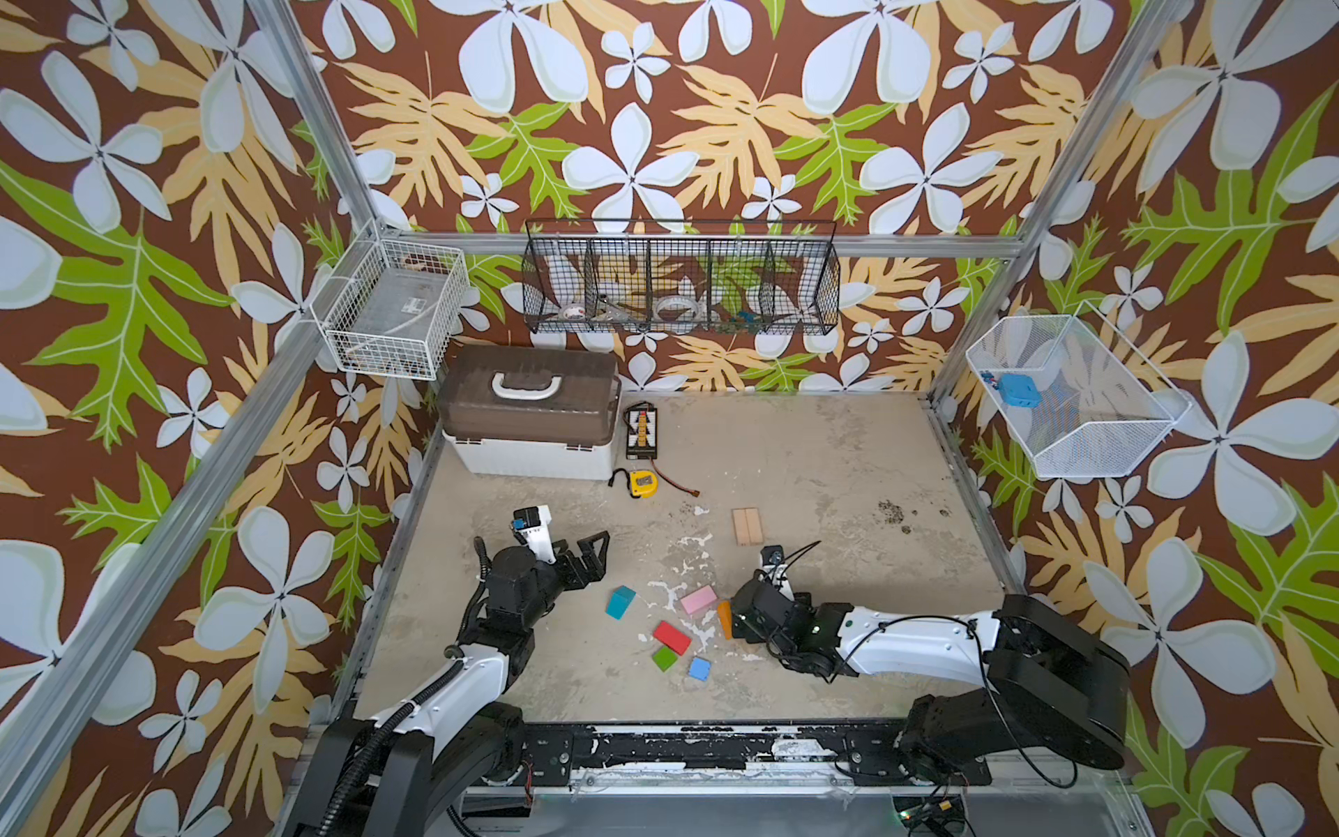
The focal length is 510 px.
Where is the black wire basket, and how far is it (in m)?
(651, 276), 0.986 m
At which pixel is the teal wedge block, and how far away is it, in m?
(618, 601), 0.889 m
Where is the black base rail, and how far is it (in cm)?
(542, 753), 75.2 cm
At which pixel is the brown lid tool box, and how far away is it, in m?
(505, 410), 0.916 m
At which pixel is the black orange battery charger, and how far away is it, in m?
(641, 423), 1.151 m
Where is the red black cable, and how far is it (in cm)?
(696, 493), 105.5 cm
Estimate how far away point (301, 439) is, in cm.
76.4
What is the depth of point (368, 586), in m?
0.949
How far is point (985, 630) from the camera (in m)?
0.483
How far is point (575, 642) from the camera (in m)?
0.877
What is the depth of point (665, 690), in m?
0.823
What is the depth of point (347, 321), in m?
0.826
